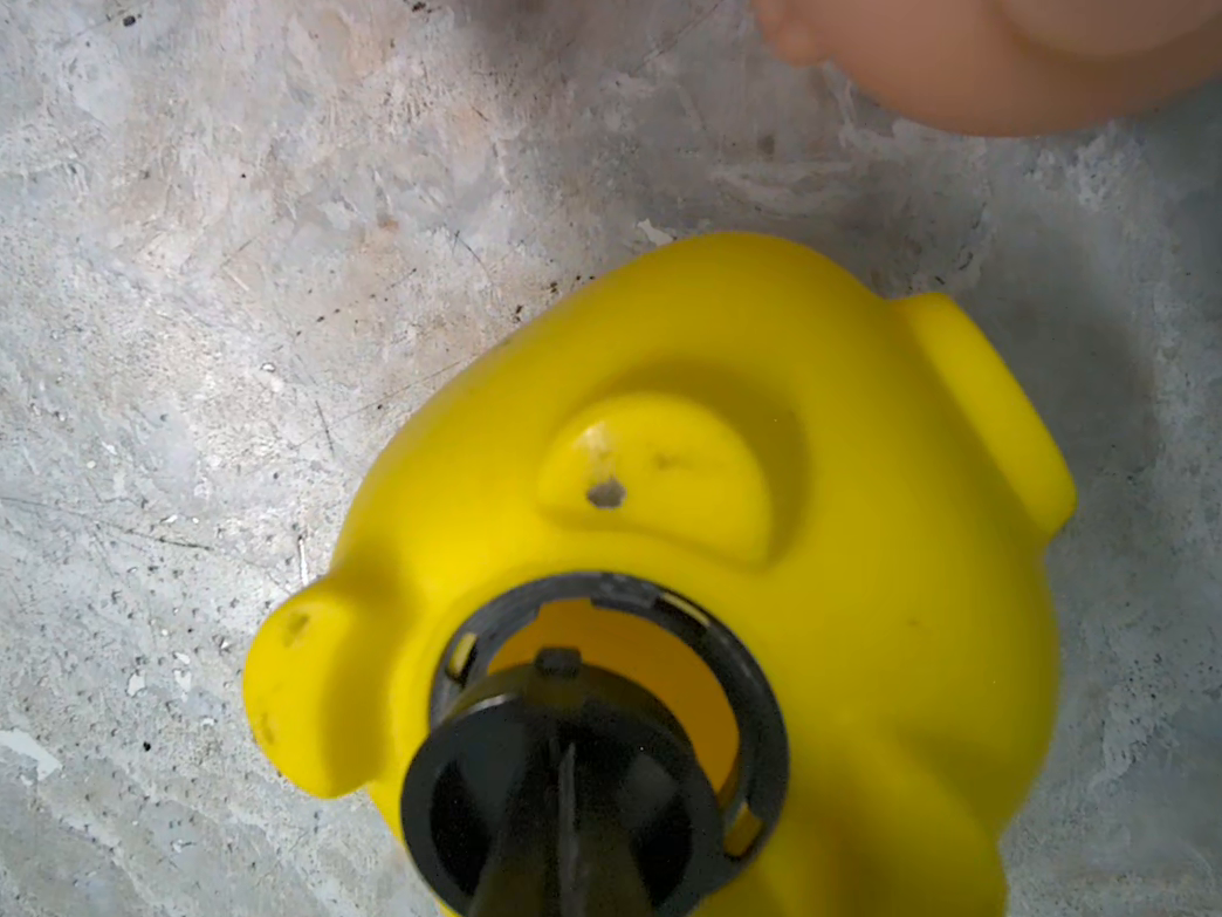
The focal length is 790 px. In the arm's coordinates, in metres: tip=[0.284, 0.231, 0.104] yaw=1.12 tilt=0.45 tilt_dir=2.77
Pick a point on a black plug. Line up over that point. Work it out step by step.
Black plug: at (459, 822)
Going straight down, the gripper lands at: (562, 565)
Offset right in the image ≈ -0.010 m
Offset up in the image ≈ -0.003 m
Image right, in the arm's axes = (cos(yaw), sin(yaw)) = (cos(1.12), sin(1.12)) = (0.436, 0.900)
Image up, in the arm's axes = (-sin(yaw), cos(yaw)) = (-0.900, 0.436)
Move = offset right * image right + offset up * image up = -0.010 * (0.436, 0.900) + (-0.003) * (-0.900, 0.436) = (-0.002, -0.010) m
Goal = tip + move = (0.284, 0.231) + (-0.002, -0.010) = (0.282, 0.221) m
Length of the move = sqrt((-0.002)^2 + (-0.010)^2) = 0.010 m
Lined up before the move (within 0.02 m)? 0.010 < 0.02, so yes
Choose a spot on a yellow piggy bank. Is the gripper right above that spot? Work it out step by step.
Yellow piggy bank: at (885, 631)
Going straight down, the gripper lands at: (562, 565)
Offset right in the image ≈ 0.041 m
Offset up in the image ≈ 0.018 m (as if seen from straight overhead; perspective puts the point's pixel below the landing spot)
Image right, in the arm's axes = (cos(yaw), sin(yaw)) = (cos(1.12), sin(1.12)) = (0.436, 0.900)
Image up, in the arm's axes = (-sin(yaw), cos(yaw)) = (-0.900, 0.436)
Move = offset right * image right + offset up * image up = 0.041 * (0.436, 0.900) + 0.018 * (-0.900, 0.436) = (0.002, 0.045) m
Goal = tip + move = (0.284, 0.231) + (0.002, 0.045) = (0.286, 0.276) m
Length of the move = sqrt(0.002^2 + 0.045^2) = 0.045 m
Lined up (within 0.02 m)? 0.045 >= 0.02, so no
